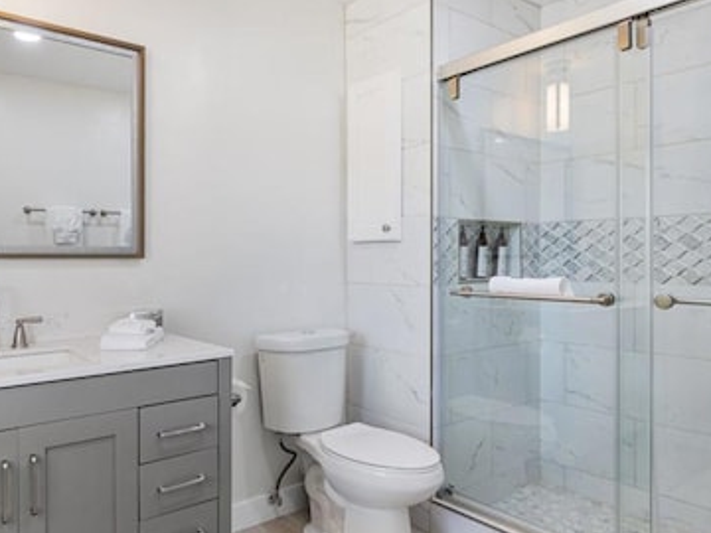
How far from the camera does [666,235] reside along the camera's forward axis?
2.35 meters

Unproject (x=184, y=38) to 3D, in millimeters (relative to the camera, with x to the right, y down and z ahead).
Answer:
(-691, -912, 2141)

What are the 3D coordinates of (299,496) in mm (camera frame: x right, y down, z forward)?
(-278, 1080, 2564)

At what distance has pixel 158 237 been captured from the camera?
6.72 ft

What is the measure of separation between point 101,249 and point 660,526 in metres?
2.19

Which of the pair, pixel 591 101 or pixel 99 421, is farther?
pixel 591 101

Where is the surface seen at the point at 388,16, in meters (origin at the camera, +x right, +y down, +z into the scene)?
(0.12, -1.12, 2.57)

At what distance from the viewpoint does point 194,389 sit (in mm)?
1540

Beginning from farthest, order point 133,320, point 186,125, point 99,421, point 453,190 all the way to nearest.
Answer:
point 453,190
point 186,125
point 133,320
point 99,421

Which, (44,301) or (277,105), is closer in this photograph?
(44,301)

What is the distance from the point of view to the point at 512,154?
8.87ft

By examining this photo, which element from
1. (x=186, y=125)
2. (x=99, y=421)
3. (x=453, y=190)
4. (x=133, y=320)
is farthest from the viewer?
(x=453, y=190)

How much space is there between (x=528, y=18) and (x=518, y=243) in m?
1.14

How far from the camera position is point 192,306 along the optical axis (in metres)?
2.15

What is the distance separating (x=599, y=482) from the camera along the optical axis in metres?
2.40

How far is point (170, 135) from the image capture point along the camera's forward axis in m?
2.09

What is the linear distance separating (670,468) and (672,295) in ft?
2.20

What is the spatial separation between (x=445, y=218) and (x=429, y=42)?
740 millimetres

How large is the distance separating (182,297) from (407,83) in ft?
4.41

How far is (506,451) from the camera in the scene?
103 inches

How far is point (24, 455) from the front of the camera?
1.20 metres

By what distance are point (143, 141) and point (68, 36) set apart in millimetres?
430
